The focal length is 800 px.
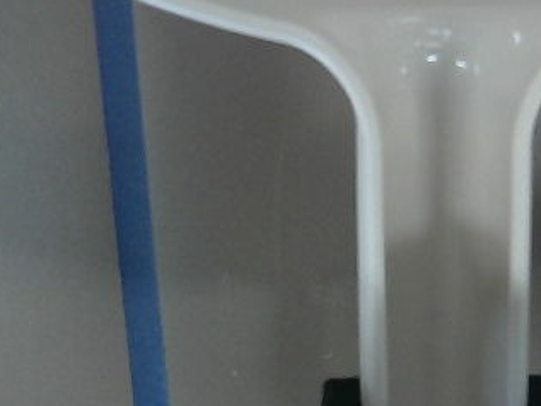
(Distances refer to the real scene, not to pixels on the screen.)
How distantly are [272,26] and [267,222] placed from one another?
85 millimetres

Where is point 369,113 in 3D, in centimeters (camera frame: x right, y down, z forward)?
(1.8, -1.6, 14.2)

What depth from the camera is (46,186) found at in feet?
0.730

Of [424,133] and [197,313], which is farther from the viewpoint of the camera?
[197,313]

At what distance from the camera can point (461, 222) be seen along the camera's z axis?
147mm

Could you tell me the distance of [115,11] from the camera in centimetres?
21.3

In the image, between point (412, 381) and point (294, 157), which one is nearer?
point (412, 381)

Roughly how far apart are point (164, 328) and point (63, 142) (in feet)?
0.187

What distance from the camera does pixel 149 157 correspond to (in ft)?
0.720

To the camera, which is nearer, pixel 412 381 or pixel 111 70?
pixel 412 381

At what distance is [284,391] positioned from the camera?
23.1cm

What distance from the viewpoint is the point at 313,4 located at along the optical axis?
0.152 meters

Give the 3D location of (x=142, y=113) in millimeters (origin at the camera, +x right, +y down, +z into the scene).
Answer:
(-33, -23, 217)

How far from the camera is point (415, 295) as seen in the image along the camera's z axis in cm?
14.6

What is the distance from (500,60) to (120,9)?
0.109m

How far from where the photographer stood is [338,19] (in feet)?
0.481

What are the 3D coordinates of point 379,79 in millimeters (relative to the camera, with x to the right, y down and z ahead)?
(20, -23, 146)

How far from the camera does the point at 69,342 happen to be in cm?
23.1

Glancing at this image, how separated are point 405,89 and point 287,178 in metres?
0.075

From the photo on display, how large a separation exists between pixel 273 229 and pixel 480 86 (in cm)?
9.0

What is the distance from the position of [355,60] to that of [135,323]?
0.116 metres
